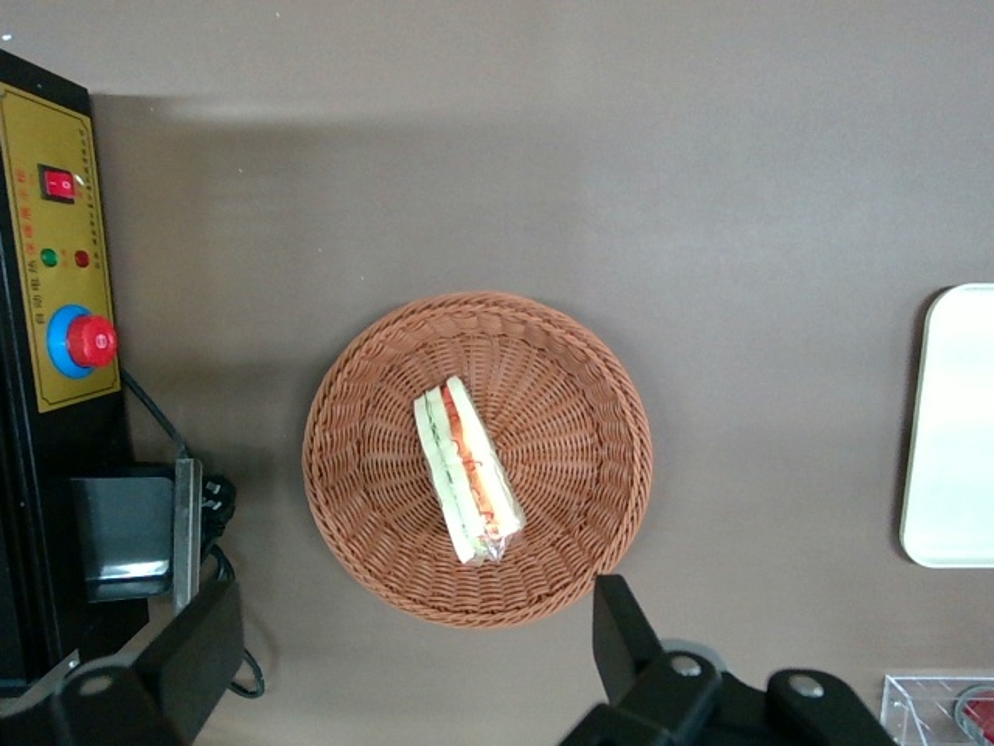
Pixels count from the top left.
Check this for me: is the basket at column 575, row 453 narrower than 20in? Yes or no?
Yes
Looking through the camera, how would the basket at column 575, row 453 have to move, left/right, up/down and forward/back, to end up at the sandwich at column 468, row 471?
Left by 3.7in / down by 0.2in / back by 3.2in
